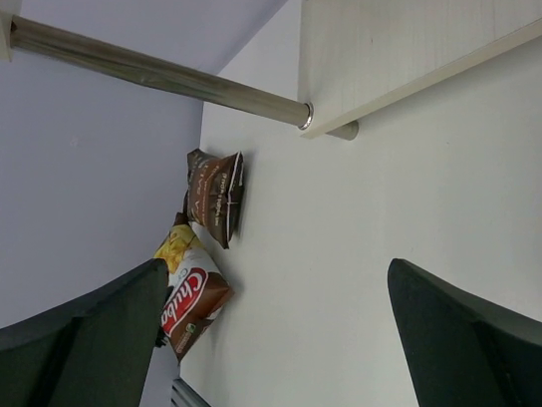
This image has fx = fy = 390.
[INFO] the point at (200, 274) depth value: 69.0 centimetres
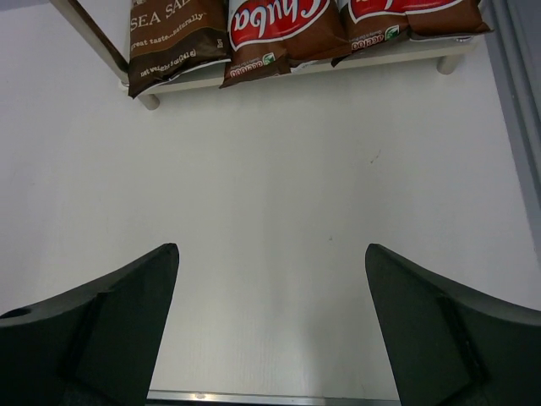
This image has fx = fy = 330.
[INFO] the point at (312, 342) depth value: 40.1 centimetres
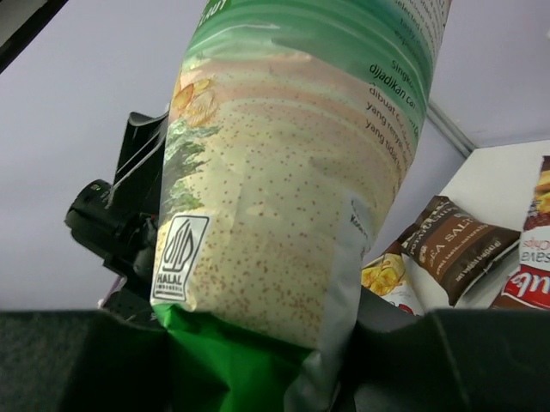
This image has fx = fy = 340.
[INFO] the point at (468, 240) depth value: 57.8 centimetres
